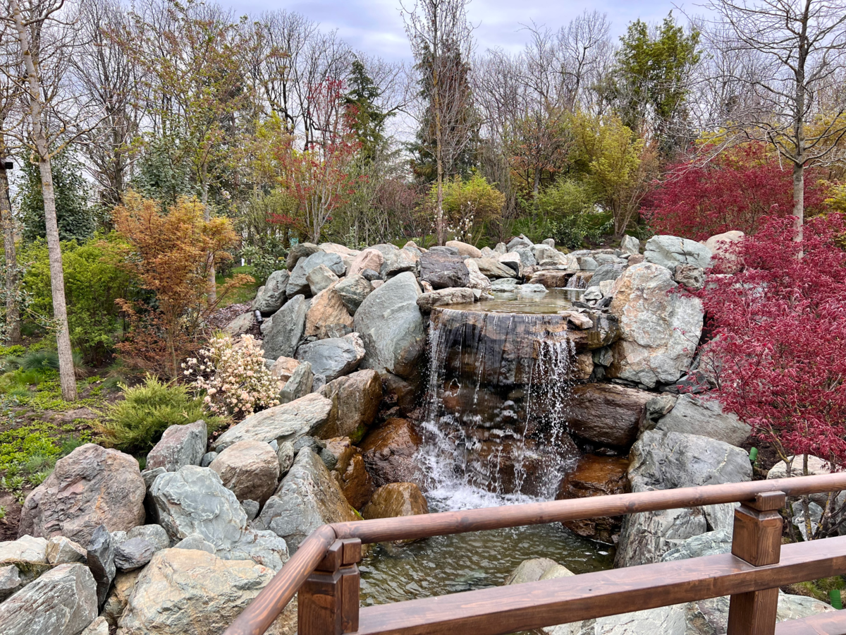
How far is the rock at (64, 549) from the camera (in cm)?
294.3
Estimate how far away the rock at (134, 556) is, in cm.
309.2
